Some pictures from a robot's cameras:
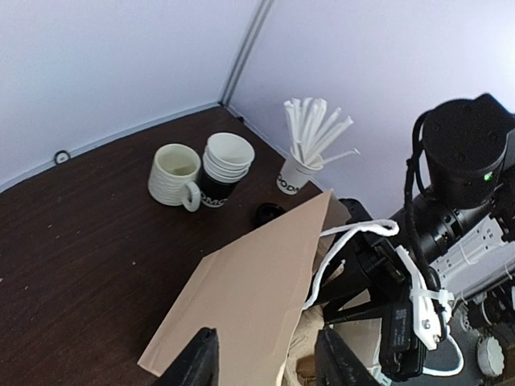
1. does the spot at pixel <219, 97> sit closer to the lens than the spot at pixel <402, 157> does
no
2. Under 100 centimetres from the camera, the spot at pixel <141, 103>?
yes
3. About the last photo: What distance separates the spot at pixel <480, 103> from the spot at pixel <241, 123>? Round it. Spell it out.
seventy-three centimetres
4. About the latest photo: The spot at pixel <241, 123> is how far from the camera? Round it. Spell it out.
eighty centimetres
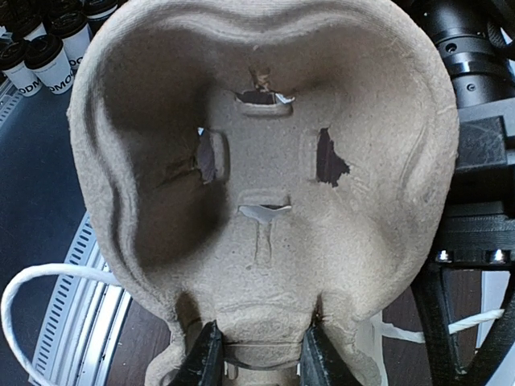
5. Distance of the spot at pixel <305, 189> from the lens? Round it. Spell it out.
ten centimetres
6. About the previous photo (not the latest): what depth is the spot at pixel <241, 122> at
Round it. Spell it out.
eighty-one centimetres
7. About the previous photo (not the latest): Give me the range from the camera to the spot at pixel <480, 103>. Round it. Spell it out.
thirteen centimetres
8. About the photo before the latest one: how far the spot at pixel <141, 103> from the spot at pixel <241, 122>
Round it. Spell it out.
thirty-one centimetres
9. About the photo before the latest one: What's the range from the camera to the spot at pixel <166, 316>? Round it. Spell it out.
thirty-six centimetres
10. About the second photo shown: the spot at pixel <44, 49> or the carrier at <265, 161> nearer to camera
the carrier at <265, 161>
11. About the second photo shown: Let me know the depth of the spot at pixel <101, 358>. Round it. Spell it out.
thirty centimetres
